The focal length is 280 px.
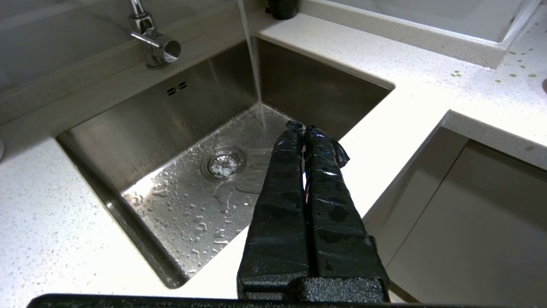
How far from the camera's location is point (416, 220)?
0.71 m

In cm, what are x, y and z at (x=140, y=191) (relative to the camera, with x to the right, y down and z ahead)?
(-31.4, 6.9, 64.3)

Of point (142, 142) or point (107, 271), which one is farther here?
point (142, 142)

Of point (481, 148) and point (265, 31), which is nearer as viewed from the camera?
point (481, 148)

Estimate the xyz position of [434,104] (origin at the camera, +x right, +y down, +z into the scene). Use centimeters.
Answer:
(27.4, -9.9, 48.2)

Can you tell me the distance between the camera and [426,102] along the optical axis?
0.49m

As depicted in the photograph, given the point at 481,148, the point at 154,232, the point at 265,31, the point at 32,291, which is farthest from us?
the point at 265,31

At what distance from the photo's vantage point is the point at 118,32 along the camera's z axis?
1.891ft

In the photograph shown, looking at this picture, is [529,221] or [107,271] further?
[529,221]

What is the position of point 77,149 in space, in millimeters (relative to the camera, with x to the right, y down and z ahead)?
(-376, -21, 520)

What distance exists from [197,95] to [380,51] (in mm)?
431

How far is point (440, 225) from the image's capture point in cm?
66.6

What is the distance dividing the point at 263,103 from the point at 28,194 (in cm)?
58.7

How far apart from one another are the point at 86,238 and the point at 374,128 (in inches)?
16.99

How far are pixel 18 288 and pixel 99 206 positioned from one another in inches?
4.42

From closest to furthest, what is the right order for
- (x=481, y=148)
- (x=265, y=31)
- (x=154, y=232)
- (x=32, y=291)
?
1. (x=32, y=291)
2. (x=481, y=148)
3. (x=154, y=232)
4. (x=265, y=31)

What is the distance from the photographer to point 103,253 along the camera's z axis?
327mm

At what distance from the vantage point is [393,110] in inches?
18.73

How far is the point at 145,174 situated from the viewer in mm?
667

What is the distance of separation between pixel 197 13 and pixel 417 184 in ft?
2.19

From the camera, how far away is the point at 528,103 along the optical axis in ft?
1.56

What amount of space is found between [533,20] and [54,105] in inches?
42.79

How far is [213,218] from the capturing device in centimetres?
59.4
